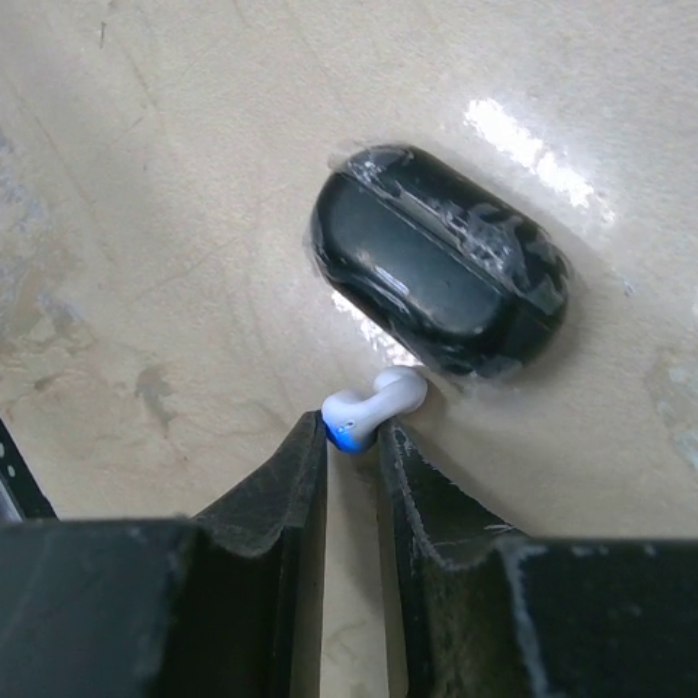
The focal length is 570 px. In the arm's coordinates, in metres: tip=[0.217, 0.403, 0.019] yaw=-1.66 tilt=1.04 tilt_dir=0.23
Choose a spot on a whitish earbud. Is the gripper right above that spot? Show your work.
Whitish earbud: at (352, 418)
Spot straight below the gripper: (366, 426)
Gap right in the picture ~ 0.006 m (as if seen from straight overhead; perspective puts the point's pixel left of the landing spot)
Gap up in the picture ~ 0.003 m
Picture right, in the arm's axes = (cos(yaw), sin(yaw)) = (cos(-1.66), sin(-1.66)) = (-0.089, -0.996)
Picture up, in the arm's axes = (-sin(yaw), cos(yaw)) = (0.996, -0.089)
Move = gap right * picture right + gap up * picture up = 0.006 * (-0.089, -0.996) + 0.003 * (0.996, -0.089) = (0.002, -0.006) m
Target = tip + move = (0.217, 0.403) + (0.002, -0.006) = (0.219, 0.397) m
Distance to move = sqrt(0.002**2 + (-0.006)**2) = 0.006 m
Lined up (within 0.02 m)? 0.006 < 0.02, so yes
